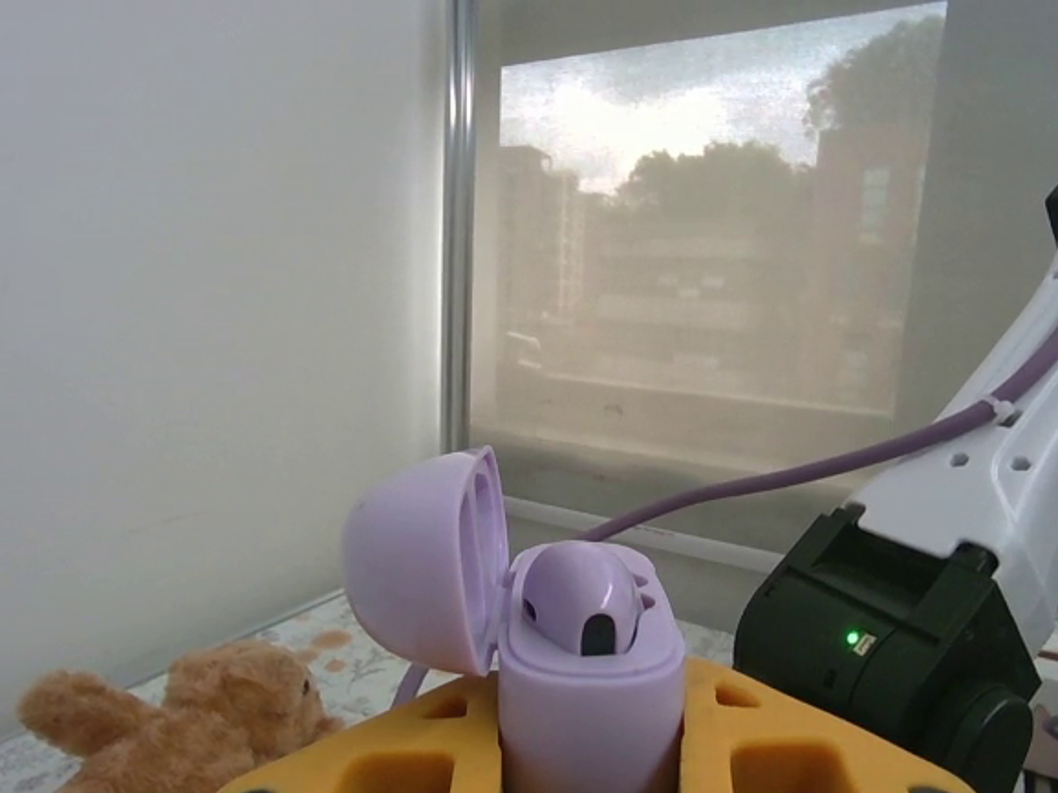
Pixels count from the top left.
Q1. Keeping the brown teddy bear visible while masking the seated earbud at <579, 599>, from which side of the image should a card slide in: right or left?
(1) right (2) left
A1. 1

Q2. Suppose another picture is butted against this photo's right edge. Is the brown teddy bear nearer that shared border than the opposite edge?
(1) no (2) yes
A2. 1

